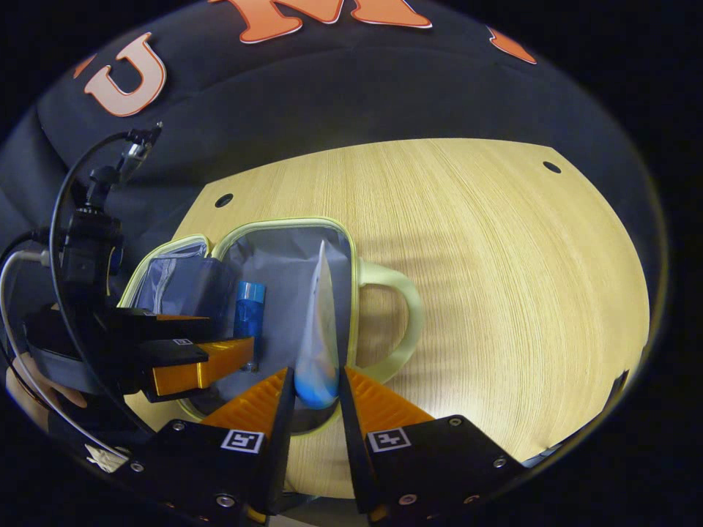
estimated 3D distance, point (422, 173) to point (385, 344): 377 millimeters
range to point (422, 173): 438 millimeters
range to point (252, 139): 459 millimeters
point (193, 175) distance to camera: 521 millimeters
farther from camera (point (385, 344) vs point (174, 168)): point (174, 168)
